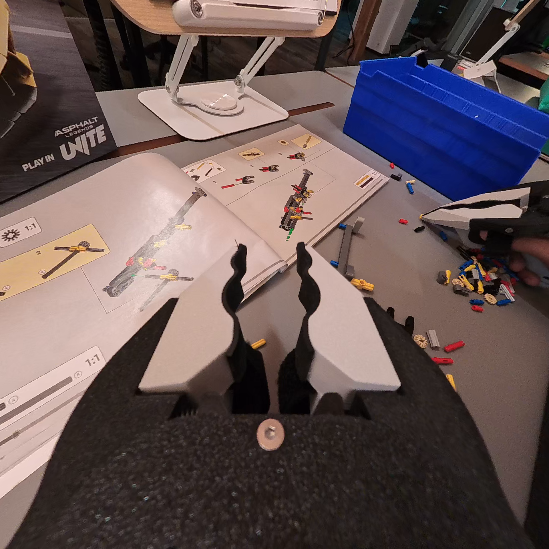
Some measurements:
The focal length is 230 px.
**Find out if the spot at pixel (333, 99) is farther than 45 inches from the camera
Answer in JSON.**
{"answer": false}

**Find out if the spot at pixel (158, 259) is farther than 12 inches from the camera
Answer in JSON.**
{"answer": false}

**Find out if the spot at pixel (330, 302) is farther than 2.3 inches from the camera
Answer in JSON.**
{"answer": true}

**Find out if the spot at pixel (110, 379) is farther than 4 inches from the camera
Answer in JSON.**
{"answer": false}

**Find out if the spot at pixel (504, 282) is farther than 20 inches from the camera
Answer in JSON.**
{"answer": false}

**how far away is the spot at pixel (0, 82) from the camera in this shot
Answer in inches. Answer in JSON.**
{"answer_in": 7.3}

